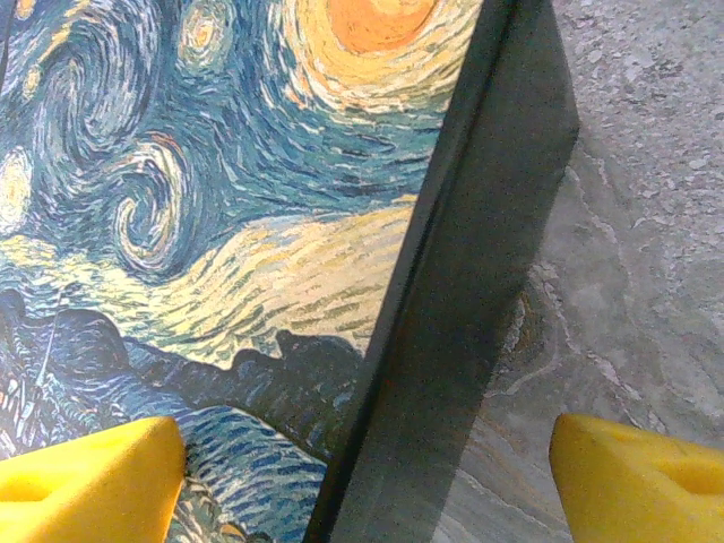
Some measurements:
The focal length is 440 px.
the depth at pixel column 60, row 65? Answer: 131mm
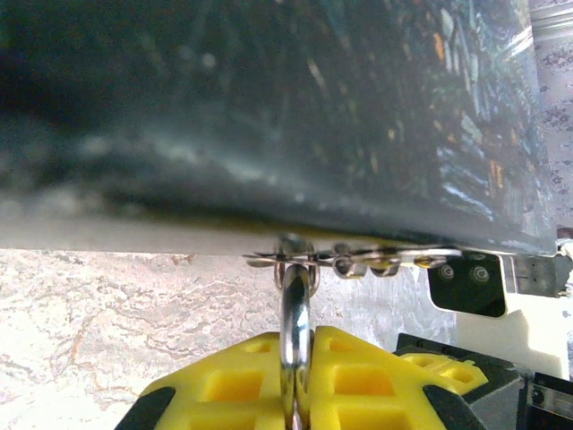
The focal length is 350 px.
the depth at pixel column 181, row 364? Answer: 163mm
